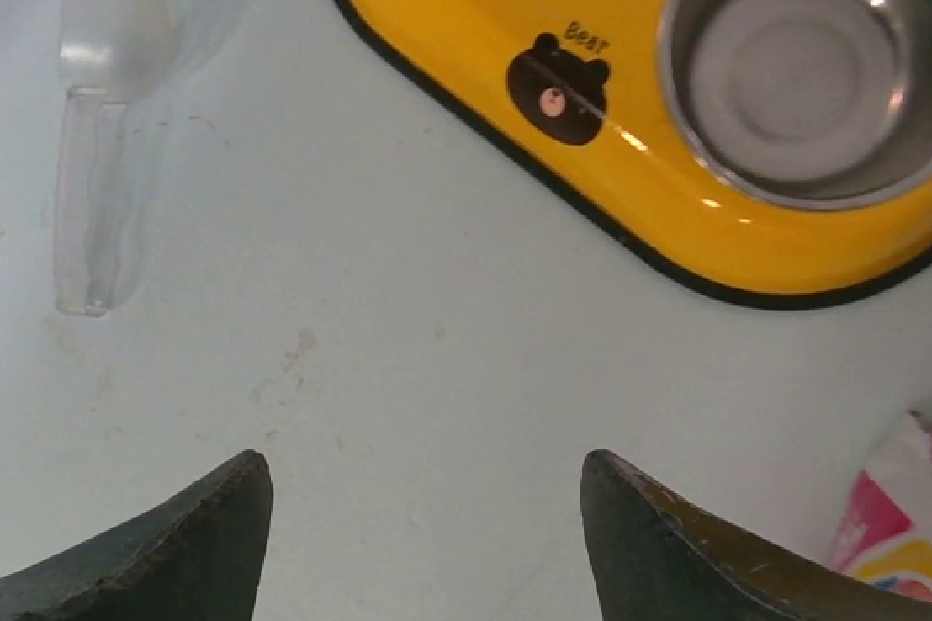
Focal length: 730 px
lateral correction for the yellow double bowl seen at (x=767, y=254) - right
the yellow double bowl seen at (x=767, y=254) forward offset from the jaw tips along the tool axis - 0.169 m
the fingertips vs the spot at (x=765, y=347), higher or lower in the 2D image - lower
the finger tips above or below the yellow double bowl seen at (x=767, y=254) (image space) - below
